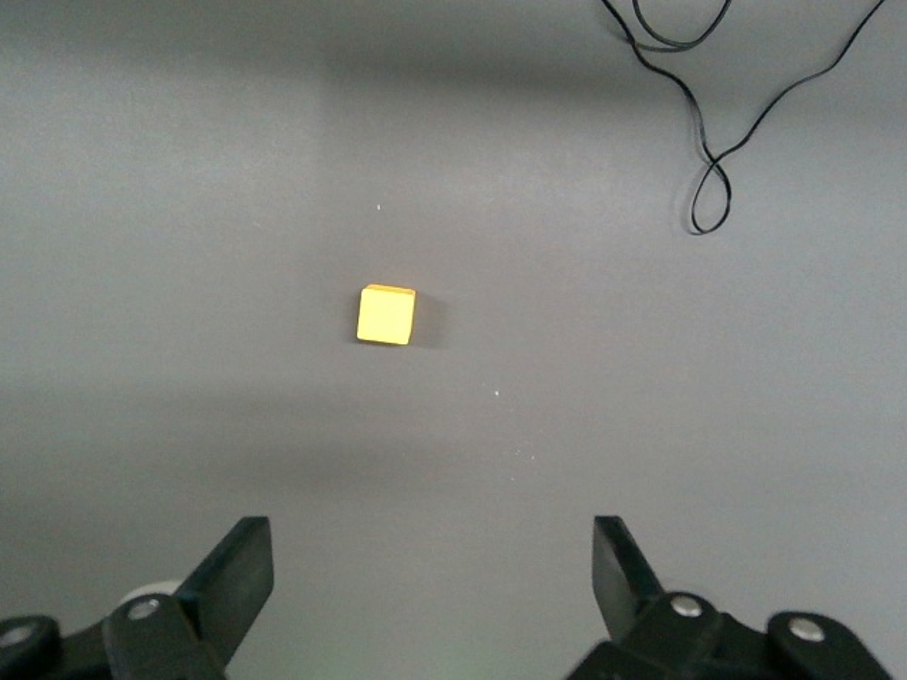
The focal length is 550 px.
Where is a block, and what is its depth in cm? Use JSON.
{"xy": [386, 308], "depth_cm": 53.9}
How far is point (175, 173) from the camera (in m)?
0.559
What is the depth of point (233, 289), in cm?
58.2
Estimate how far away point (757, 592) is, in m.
0.666
